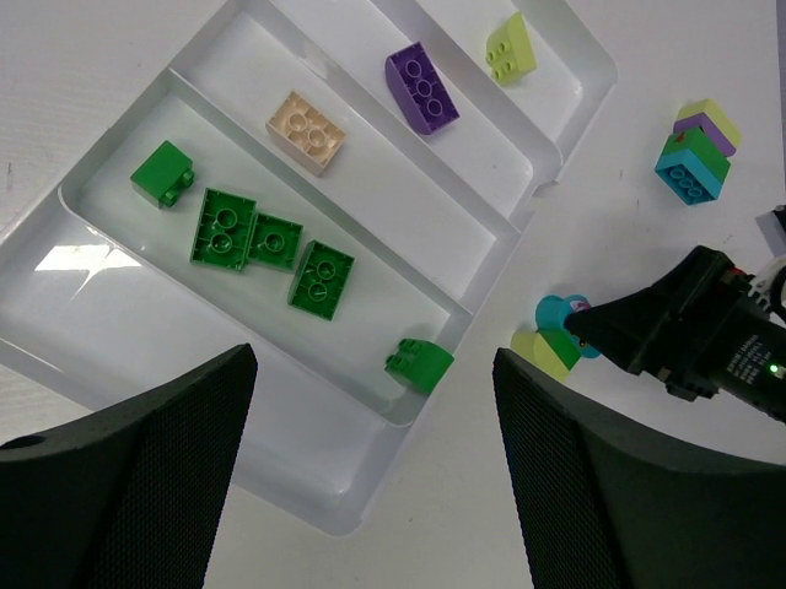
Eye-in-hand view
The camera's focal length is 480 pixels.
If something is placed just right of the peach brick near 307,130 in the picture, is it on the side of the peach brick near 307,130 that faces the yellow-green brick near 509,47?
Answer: Yes
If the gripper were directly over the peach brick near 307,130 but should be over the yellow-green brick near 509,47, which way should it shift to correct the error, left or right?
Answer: Right
